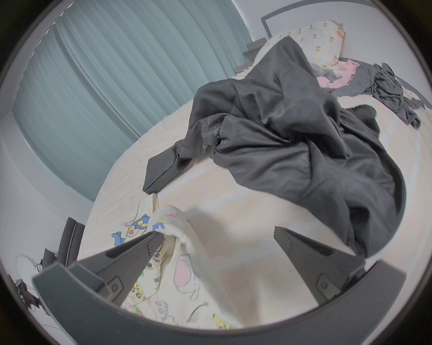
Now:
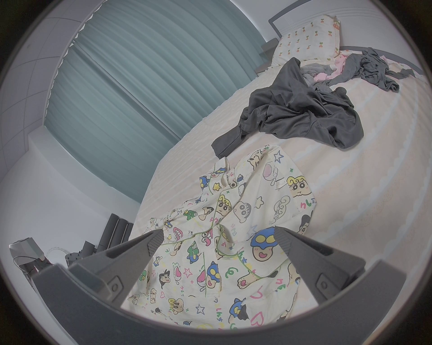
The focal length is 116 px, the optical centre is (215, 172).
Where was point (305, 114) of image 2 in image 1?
[301, 148]
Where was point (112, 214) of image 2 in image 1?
[69, 218]
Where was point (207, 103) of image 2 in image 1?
[174, 99]
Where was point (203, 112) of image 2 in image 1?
[169, 108]
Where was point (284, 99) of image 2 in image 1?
[260, 107]
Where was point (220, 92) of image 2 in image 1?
[190, 88]
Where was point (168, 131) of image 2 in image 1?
[127, 128]
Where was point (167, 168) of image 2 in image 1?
[115, 177]
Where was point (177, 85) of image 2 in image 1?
[143, 75]
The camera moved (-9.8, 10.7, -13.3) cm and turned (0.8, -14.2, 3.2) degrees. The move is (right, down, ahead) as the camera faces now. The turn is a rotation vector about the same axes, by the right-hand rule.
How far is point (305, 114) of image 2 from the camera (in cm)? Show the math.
In image 1: (301, 148)
Lens distortion: too large to triangulate
Estimated depth ≈ 21.2 cm
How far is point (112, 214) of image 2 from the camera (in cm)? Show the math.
In image 1: (69, 218)
Lens distortion: too large to triangulate
Estimated depth ≈ 155.8 cm
